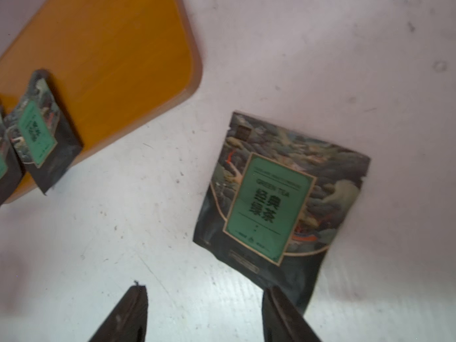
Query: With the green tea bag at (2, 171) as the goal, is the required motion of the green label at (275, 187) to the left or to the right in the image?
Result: Left
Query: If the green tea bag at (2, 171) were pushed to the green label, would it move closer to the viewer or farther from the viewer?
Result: Closer
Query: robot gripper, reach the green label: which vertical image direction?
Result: Up
